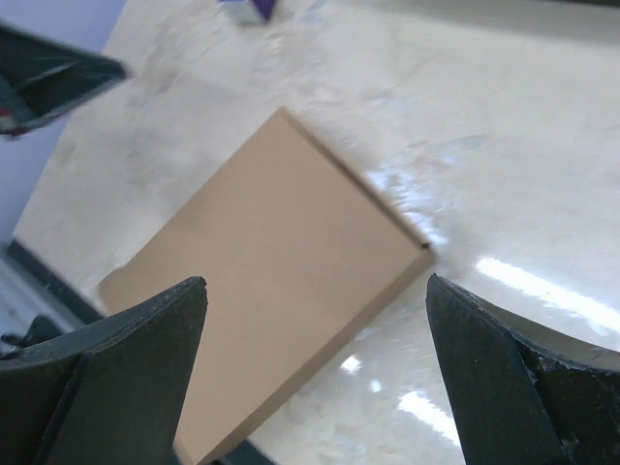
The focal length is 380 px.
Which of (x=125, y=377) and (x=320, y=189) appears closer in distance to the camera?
(x=125, y=377)

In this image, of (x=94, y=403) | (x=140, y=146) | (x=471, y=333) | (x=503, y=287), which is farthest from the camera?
(x=140, y=146)

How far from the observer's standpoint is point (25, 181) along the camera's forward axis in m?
0.587

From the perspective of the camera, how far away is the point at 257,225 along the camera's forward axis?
31.9 centimetres

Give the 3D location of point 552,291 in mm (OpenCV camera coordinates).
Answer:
(174, 39, 280)

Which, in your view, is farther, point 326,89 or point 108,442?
point 326,89

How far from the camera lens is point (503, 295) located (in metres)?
0.292

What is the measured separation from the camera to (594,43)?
301mm

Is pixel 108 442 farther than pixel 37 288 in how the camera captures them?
No

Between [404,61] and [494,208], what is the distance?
16.9 centimetres

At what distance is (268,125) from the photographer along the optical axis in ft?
1.094

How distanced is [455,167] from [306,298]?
0.170 meters

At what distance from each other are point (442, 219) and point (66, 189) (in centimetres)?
51.8

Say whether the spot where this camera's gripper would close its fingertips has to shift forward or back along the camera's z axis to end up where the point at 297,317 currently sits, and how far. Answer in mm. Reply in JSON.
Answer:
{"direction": "forward", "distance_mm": 140}

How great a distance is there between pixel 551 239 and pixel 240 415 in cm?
27.3

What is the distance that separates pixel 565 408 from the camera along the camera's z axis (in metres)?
0.065

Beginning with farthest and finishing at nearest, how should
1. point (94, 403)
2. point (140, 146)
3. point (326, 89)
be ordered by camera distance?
1. point (140, 146)
2. point (326, 89)
3. point (94, 403)

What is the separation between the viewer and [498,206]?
30.6 centimetres

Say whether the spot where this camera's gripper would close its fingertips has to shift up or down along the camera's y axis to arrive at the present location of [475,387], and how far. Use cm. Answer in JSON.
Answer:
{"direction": "down", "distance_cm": 2.3}

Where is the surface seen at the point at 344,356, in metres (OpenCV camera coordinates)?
(0.023, 0.103, 0.332)

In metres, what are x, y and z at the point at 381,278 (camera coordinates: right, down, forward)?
(0.045, 0.028, 0.270)

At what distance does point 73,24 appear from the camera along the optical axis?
552 mm

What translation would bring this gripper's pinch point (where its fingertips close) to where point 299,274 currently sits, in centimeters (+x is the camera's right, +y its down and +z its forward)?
(-1.2, 1.0, 14.6)

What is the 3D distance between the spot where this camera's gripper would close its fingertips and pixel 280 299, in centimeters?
15.4

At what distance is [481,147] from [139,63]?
47.3cm

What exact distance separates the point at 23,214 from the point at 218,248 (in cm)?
43.8

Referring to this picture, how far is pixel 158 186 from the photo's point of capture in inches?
18.36
